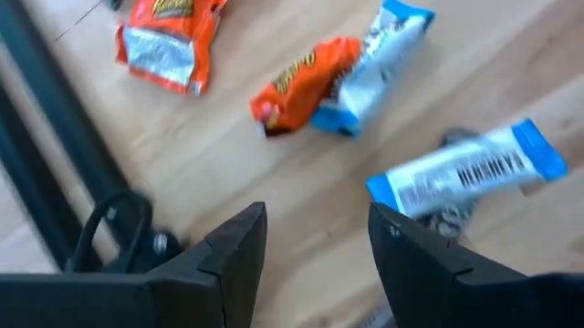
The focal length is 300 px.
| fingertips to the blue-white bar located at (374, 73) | 10.4 cm. |
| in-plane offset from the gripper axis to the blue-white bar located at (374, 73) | Right by 3.7 cm; up by 4.8 cm. |
